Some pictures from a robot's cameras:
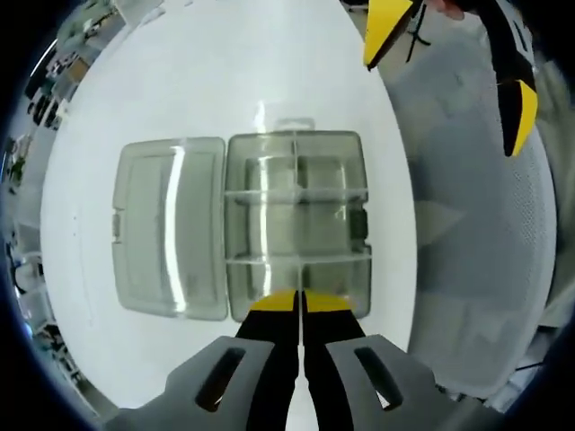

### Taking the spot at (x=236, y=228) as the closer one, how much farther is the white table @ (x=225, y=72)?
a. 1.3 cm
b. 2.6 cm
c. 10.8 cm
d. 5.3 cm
d. 5.3 cm

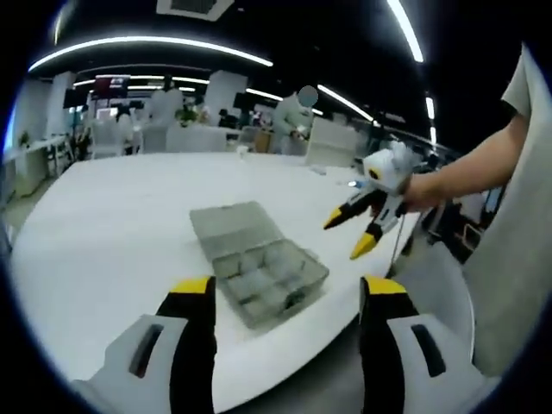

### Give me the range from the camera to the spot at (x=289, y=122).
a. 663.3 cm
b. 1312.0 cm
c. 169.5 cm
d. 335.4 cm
c. 169.5 cm

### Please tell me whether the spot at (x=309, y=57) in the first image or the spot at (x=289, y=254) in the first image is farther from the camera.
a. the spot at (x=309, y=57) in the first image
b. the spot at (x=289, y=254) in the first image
a. the spot at (x=309, y=57) in the first image

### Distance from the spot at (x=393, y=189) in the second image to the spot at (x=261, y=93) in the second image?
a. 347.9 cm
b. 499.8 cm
b. 499.8 cm

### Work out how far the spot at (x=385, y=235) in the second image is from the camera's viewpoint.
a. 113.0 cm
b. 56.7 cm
b. 56.7 cm

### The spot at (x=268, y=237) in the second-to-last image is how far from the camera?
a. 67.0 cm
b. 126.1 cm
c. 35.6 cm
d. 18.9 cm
d. 18.9 cm

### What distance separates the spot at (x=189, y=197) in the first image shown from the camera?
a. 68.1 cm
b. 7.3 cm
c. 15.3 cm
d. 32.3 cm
c. 15.3 cm

